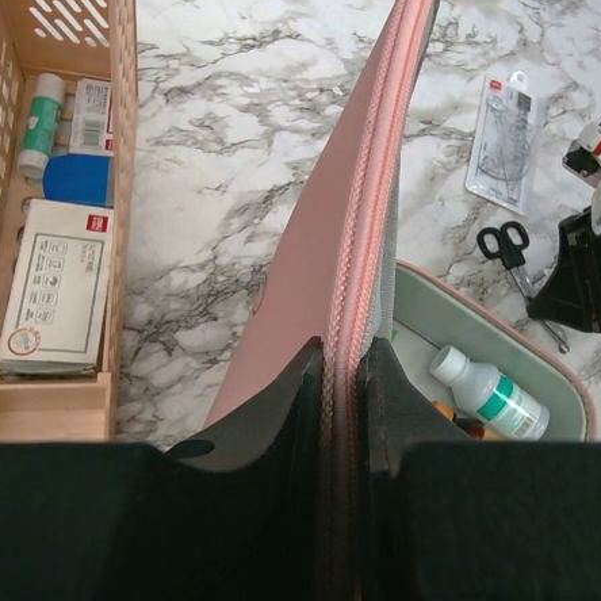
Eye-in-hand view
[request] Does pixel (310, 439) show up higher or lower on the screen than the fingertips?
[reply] lower
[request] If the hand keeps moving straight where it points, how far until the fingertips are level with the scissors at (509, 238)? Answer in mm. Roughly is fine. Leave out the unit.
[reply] 295
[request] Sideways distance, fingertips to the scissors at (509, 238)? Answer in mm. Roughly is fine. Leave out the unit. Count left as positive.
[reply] -149
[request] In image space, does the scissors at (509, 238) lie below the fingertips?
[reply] no
